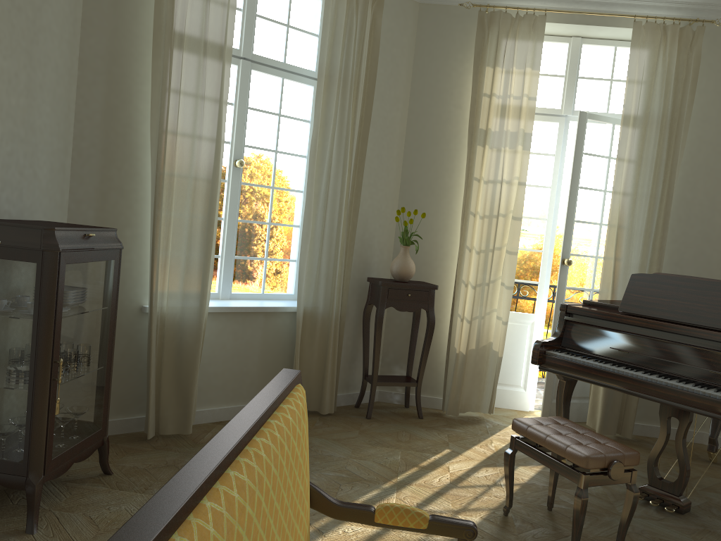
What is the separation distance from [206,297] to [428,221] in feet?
7.13

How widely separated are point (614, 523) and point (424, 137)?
3315mm

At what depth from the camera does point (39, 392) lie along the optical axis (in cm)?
282

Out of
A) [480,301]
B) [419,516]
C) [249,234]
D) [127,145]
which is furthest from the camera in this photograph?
[480,301]

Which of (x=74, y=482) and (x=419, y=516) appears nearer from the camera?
(x=419, y=516)

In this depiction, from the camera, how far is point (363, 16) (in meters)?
4.78

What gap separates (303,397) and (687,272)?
458cm

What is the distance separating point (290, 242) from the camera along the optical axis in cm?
520

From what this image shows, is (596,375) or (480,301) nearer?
(596,375)

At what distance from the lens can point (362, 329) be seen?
539cm

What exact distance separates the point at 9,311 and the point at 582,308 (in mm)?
3299

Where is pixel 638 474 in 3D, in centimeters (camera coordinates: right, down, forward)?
(196, 144, 440)

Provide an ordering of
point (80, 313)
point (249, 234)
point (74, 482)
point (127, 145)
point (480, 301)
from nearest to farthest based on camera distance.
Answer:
point (80, 313), point (74, 482), point (127, 145), point (249, 234), point (480, 301)

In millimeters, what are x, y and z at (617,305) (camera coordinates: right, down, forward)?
(1733, 235, 4206)

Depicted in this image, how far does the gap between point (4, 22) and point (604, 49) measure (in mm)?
4673

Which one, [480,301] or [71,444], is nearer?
[71,444]

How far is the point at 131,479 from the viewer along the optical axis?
3480 millimetres

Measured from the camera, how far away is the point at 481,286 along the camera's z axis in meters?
5.27

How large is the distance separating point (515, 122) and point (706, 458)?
3.08m

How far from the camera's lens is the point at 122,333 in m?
4.09

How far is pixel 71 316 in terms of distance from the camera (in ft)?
9.71

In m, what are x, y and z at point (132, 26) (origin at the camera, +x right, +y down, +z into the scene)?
(-1.43, -1.53, 3.91)

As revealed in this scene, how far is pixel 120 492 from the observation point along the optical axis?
3.31 m
